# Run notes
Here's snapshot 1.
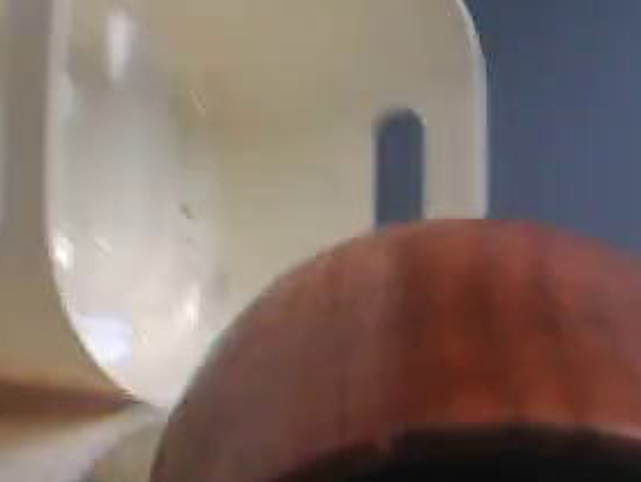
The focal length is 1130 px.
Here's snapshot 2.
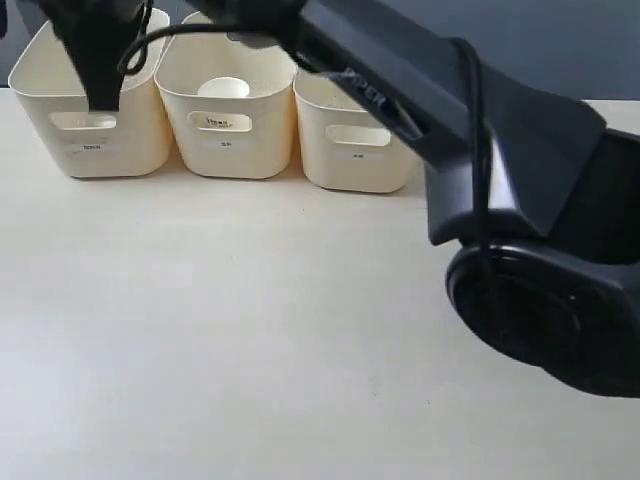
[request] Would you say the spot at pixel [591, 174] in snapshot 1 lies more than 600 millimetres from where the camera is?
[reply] Yes.
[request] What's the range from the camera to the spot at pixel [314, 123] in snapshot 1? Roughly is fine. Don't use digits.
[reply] Five hundred forty millimetres.
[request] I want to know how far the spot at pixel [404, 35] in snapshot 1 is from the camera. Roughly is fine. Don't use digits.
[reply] Four hundred ninety millimetres.
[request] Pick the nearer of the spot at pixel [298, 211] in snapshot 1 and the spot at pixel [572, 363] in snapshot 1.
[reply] The spot at pixel [572, 363] in snapshot 1.
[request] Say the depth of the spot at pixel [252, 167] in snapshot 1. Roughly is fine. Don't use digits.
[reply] Five hundred sixty-one millimetres.
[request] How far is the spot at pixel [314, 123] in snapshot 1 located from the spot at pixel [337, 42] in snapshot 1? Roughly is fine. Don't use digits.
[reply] Fifty millimetres.
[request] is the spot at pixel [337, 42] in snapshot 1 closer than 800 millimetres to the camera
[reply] Yes.
